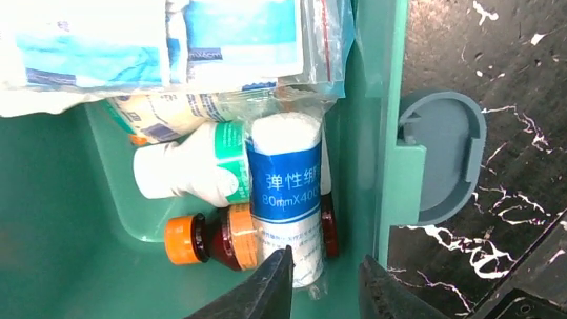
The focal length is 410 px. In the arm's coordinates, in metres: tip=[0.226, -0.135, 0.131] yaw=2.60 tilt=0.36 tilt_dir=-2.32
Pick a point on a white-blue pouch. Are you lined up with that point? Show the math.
White-blue pouch: at (82, 20)
Spot straight below the gripper: (318, 209)
Offset right in the image ≈ -0.073 m
Offset up in the image ≈ 0.079 m
Image right, in the arm's axes = (cos(yaw), sin(yaw)) = (cos(2.60), sin(2.60)) = (-0.857, 0.516)
Image up, in the arm's axes = (-sin(yaw), cos(yaw)) = (-0.516, -0.857)
Move = offset right × image right + offset up × image up = -0.073 × (-0.857, 0.516) + 0.079 × (-0.516, -0.857) = (0.022, -0.105) m
Target = tip + move = (0.226, -0.135) + (0.022, -0.105) = (0.248, -0.240) m
Distance to move = √(0.022² + (-0.105)²) = 0.107 m
Lined up (within 0.02 m)? 0.107 ≥ 0.02, so no
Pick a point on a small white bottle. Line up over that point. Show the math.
Small white bottle: at (206, 167)
Spot straight below the gripper: (318, 209)
Offset right in the image ≈ -0.053 m
Offset up in the image ≈ 0.008 m
Image right, in the arm's axes = (cos(yaw), sin(yaw)) = (cos(2.60), sin(2.60)) = (-0.857, 0.516)
Image up, in the arm's axes = (-sin(yaw), cos(yaw)) = (-0.516, -0.857)
Move = offset right × image right + offset up × image up = -0.053 × (-0.857, 0.516) + 0.008 × (-0.516, -0.857) = (0.041, -0.034) m
Target = tip + move = (0.226, -0.135) + (0.041, -0.034) = (0.267, -0.169) m
Distance to move = √(0.041² + (-0.034)²) = 0.053 m
Lined up before the move (within 0.02 m)? 0.053 ≥ 0.02, so no
